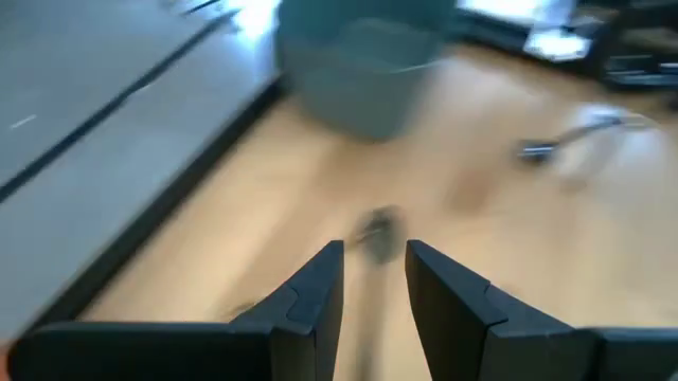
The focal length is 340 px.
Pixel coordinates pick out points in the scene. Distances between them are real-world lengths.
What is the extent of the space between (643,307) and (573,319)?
0.229ft

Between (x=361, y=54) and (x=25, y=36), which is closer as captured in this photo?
(x=361, y=54)

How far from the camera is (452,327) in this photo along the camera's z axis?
72 mm

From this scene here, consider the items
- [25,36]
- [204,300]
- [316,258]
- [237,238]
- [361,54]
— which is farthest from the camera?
[25,36]

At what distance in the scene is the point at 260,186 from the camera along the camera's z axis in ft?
1.23

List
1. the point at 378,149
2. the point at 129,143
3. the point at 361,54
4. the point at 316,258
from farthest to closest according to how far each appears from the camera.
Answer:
the point at 129,143
the point at 361,54
the point at 378,149
the point at 316,258

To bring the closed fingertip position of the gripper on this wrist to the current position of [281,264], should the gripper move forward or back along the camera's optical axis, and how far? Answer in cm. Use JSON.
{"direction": "forward", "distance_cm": 22.0}

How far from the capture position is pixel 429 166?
39.5 centimetres

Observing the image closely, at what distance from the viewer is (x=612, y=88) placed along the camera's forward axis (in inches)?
18.59

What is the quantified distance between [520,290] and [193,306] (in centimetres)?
30.2

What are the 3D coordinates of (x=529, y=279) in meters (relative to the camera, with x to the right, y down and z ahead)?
(0.179, 0.082, 0.326)

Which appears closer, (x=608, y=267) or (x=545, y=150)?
(x=608, y=267)

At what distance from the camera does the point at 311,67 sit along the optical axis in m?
0.34

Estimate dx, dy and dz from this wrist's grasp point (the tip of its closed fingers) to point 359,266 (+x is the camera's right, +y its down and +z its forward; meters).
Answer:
(0.007, 0.051, 0.221)

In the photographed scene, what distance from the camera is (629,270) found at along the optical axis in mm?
333

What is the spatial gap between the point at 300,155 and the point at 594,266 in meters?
0.33

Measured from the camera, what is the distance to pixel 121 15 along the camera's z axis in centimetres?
199.6

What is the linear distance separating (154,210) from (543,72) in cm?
53.6

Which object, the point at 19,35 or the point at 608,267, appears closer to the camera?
the point at 608,267

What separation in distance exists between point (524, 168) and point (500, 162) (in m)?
0.03

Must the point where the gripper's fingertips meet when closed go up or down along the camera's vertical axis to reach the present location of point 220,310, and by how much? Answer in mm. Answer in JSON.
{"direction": "down", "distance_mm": 85}

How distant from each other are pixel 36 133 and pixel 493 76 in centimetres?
187.4

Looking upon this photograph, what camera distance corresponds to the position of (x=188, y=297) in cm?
31.0

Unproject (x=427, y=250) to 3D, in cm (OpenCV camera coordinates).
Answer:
(2.4, 1.6, 9.7)

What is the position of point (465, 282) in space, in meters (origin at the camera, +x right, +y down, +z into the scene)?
(0.027, 0.020, 0.076)

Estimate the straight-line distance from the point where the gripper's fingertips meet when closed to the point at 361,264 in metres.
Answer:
0.23

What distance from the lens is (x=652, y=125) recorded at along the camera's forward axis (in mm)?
438
